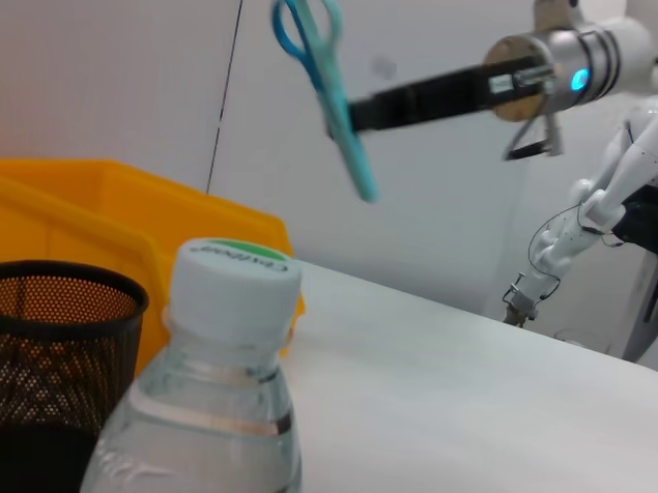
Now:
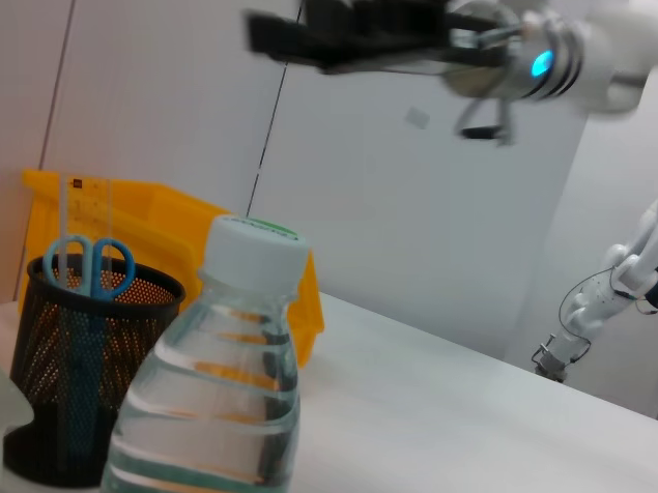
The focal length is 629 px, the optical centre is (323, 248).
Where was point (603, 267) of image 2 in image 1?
[570, 204]
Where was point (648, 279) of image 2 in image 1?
[614, 213]
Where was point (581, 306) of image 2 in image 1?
[549, 243]
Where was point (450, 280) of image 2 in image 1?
[427, 236]
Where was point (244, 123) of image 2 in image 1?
[197, 83]
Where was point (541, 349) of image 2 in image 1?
[511, 289]
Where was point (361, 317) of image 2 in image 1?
[338, 283]
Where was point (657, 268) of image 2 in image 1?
[623, 202]
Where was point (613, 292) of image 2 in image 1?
[581, 228]
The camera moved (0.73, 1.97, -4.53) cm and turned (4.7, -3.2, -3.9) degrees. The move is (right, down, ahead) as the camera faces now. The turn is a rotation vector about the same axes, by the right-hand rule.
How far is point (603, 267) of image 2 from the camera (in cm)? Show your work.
Match in image 1: (570, 204)
Lens distortion: small
Without the rotation = (570, 204) rotated by (-4.7, 3.2, 3.9) degrees = (612, 274)
Shift in x = 612 - 603 = 9 px, too small to triangulate
Depth ≈ 210.4 cm
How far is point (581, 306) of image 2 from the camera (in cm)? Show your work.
Match in image 1: (549, 243)
Lens distortion: small
Without the rotation = (549, 243) rotated by (-4.7, 3.2, 3.9) degrees = (588, 312)
Shift in x = 588 - 581 = 7 px, too small to triangulate
Depth ≈ 192.8 cm
